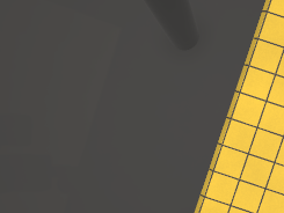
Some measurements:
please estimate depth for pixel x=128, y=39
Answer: 1.112 metres
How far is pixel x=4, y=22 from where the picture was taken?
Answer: 1.205 metres
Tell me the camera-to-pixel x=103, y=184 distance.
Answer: 1.108 metres
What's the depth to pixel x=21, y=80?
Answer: 1.184 metres
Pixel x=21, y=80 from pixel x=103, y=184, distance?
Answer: 0.404 metres
